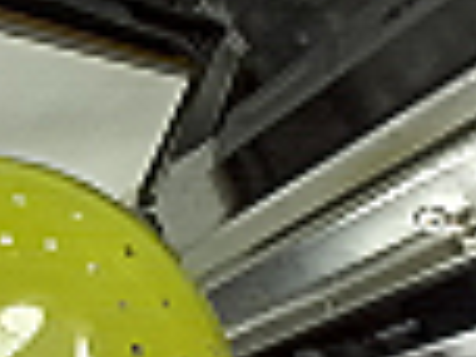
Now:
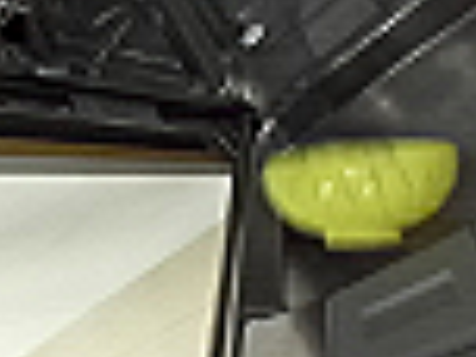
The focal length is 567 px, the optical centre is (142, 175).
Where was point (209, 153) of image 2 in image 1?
[179, 59]
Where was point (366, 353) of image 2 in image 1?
[243, 131]
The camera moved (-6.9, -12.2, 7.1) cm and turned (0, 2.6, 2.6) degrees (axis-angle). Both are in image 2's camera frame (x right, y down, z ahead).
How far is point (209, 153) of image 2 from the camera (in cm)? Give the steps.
In image 1: (179, 59)
Lens distortion: small
Without the rotation = (179, 59) rotated by (0, -2.6, -2.6) degrees = (148, 58)
Parallax in y = 58 − 153 = -95 px
Pixels from centre = 58 − 175 = -117 px
Depth = (focal length × move down − pixels from centre × move ahead) / parallax = (567 × (-12.2) − (-117) × 7.1) / (-95) = (-6917.4 − (-830.7)) / (-95) = -6086.7 / (-95) = 64.1 cm
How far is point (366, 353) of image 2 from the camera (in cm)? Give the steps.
In image 1: (243, 131)
Lens distortion: small
Without the rotation = (243, 131) rotated by (0, -2.6, -2.6) degrees = (215, 127)
Parallax in y = 127 − 353 = -226 px
Pixels from centre = 127 − 175 = -48 px
Depth = (focal length × move down − pixels from centre × move ahead) / parallax = (567 × (-12.2) − (-48) × 7.1) / (-226) = (-6917.4 − (-340.8)) / (-226) = -6576.6 / (-226) = 29.1 cm
